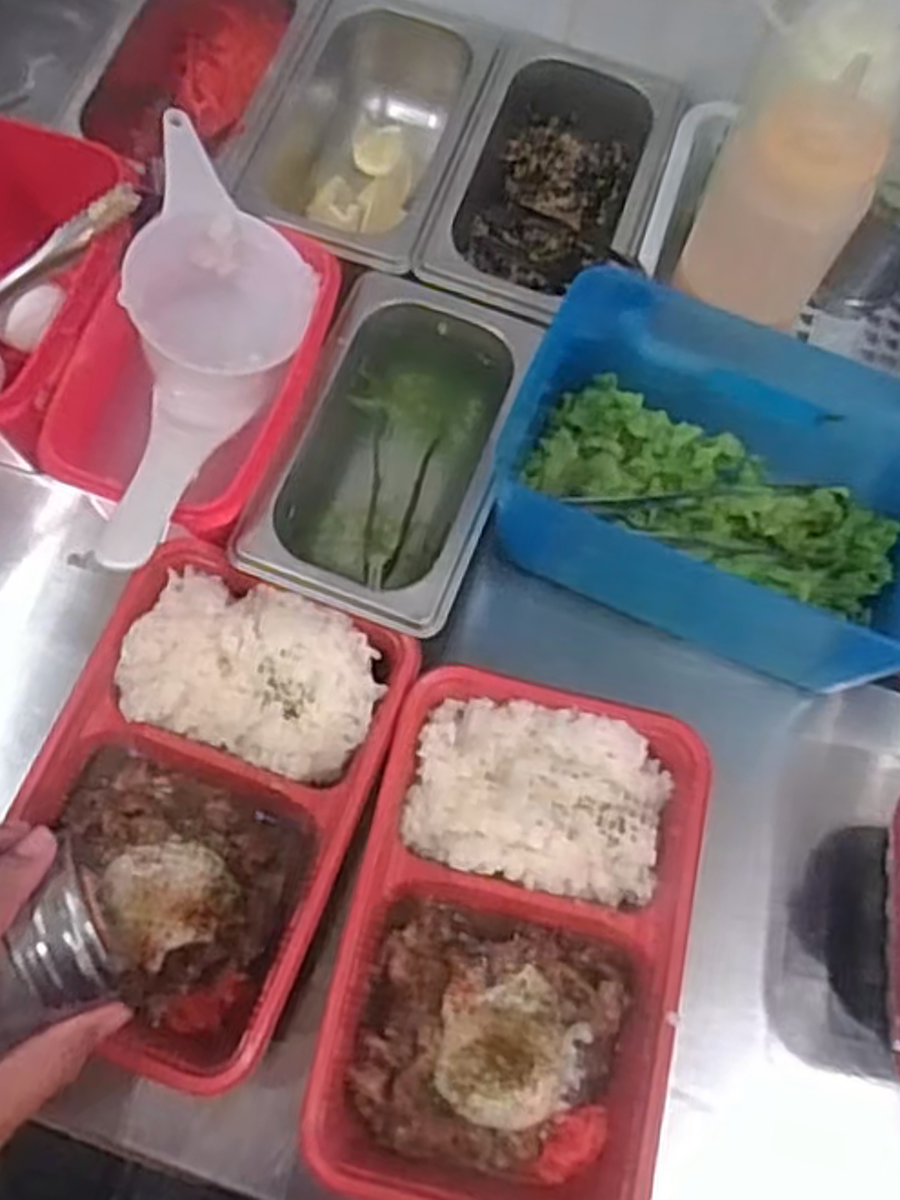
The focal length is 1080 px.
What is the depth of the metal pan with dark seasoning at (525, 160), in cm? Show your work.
Endpoints: (596, 60), (504, 311)
Real span: about 14.9 cm
Span in the image = sqrt((596 - 504)^2 + (311 - 60)^2) = 267 px
Depth = focal length * real span / span in the image = 1080 * 14.9 / 267 = 60.3 cm
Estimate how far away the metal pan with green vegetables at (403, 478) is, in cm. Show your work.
Endpoints: (452, 295), (331, 606)
Real span: about 16.7 cm
Span in the image = sqrt((452 - 331)^2 + (606 - 295)^2) = 334 px
Depth = focal length * real span / span in the image = 1080 * 16.7 / 334 = 54.0 cm
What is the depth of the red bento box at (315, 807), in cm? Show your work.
Endpoints: (365, 619), (160, 1085)
Real span: about 23.1 cm
Span in the image = sqrt((365 - 160)^2 + (1085 - 619)^2) = 509 px
Depth = focal length * real span / span in the image = 1080 * 23.1 / 509 = 49.0 cm
